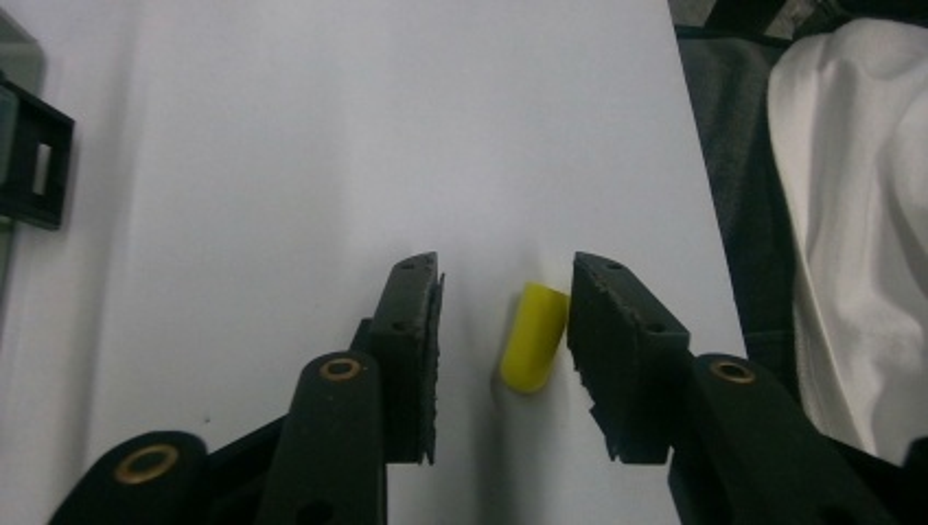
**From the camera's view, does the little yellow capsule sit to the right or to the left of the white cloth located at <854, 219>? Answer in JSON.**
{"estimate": "left"}

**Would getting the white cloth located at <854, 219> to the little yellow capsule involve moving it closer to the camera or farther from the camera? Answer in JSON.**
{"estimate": "closer"}

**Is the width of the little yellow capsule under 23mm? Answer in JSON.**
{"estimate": true}

